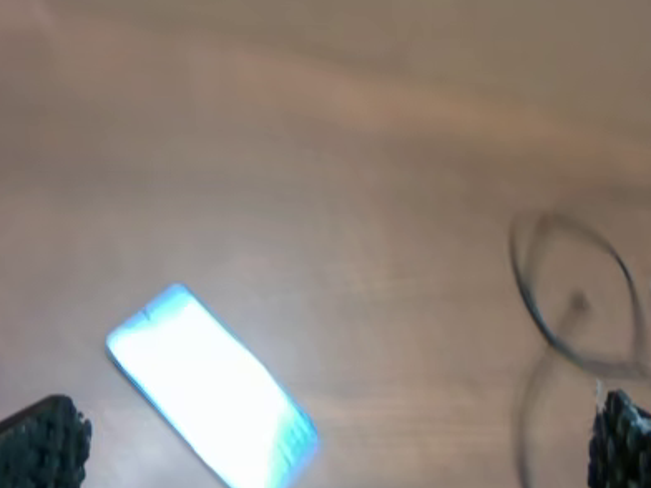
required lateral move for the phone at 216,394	left
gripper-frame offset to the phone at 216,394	left 0.098 m, down 0.218 m, forward 0.245 m
